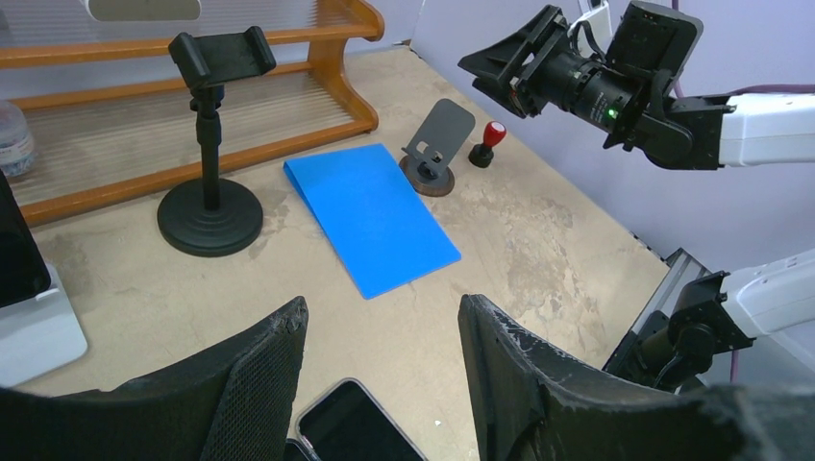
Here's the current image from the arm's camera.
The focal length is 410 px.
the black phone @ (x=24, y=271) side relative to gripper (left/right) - Left
